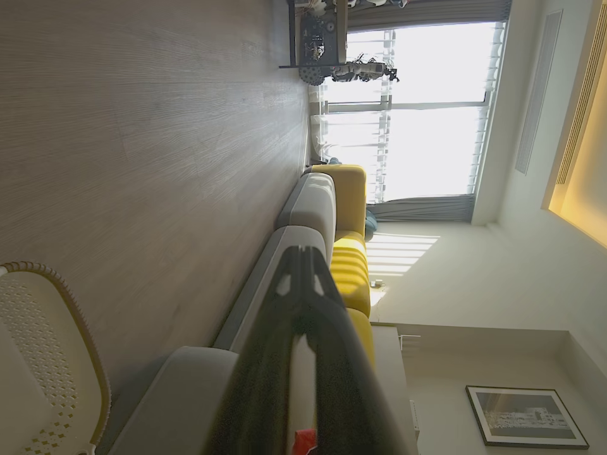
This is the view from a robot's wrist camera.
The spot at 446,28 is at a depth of 315 centimeters.
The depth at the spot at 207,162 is 106 centimeters.
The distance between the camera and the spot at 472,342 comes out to 236 centimeters.
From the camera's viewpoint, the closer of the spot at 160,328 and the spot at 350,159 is the spot at 160,328.
